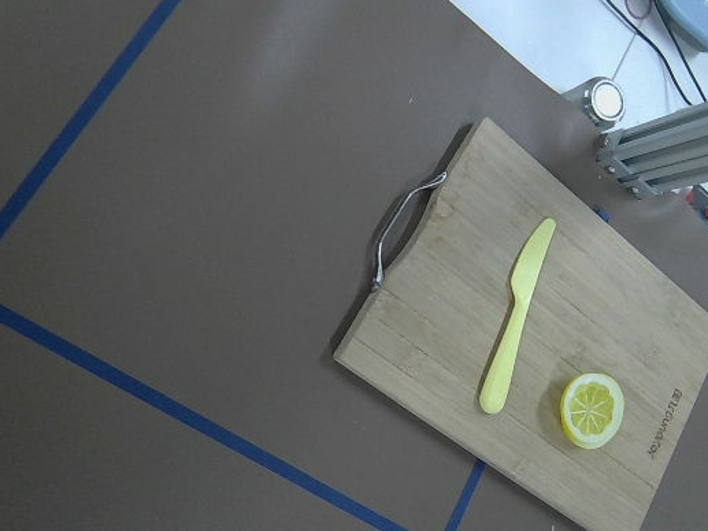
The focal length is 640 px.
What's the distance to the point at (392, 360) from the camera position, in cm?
48.7 cm
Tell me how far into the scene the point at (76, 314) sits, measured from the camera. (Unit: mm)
423 mm
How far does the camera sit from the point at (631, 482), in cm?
56.5 cm
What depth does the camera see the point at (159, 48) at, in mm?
454 mm
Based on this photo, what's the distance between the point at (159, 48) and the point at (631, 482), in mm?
532 mm
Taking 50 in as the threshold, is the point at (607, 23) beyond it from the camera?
no
